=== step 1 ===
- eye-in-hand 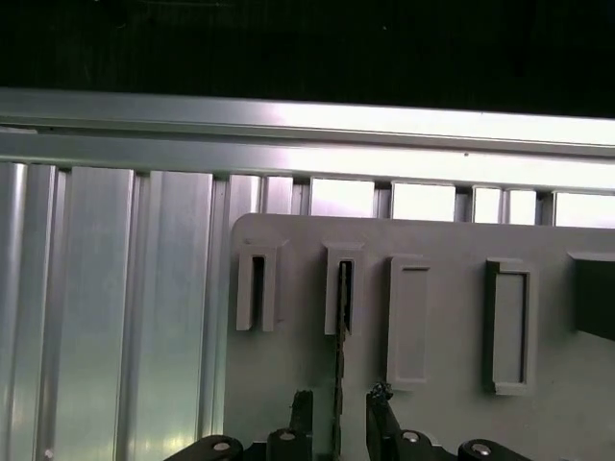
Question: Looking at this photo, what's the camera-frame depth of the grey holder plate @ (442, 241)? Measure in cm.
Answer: 17.8 cm

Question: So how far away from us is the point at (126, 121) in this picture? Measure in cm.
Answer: 18.3 cm

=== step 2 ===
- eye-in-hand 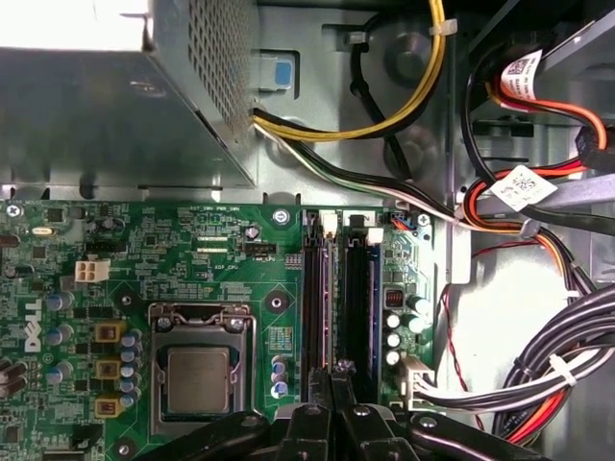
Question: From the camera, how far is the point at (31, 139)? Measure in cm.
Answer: 10.3 cm

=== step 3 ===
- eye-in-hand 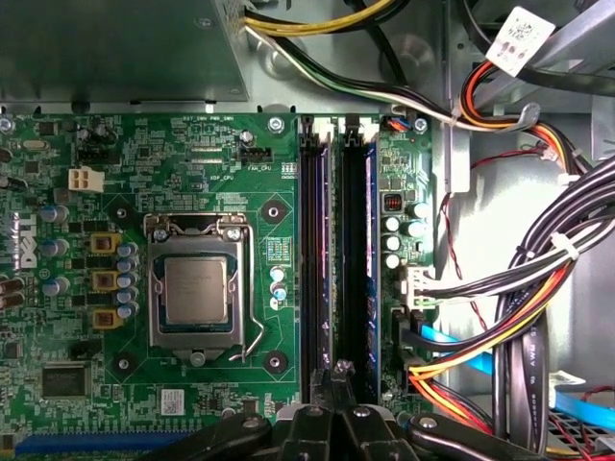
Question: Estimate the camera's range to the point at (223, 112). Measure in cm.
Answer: 19.0 cm

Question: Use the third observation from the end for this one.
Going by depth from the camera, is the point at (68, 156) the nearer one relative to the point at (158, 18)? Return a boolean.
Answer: true

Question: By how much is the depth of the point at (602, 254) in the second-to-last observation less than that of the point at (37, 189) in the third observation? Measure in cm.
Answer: 3.3 cm

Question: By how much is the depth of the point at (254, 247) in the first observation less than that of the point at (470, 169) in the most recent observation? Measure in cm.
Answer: 5.1 cm

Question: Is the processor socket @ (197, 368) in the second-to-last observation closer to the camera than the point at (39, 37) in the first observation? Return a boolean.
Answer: true

